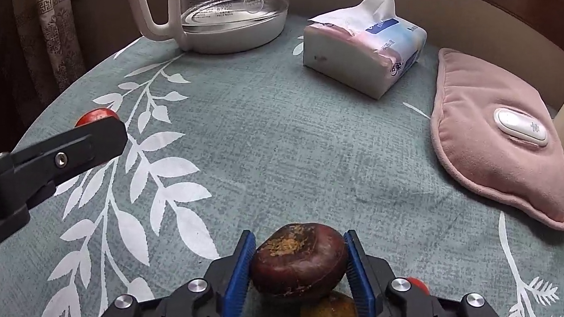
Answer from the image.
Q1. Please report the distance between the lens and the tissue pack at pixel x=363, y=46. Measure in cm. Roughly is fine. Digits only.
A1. 19

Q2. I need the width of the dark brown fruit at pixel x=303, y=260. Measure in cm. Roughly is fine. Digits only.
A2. 4

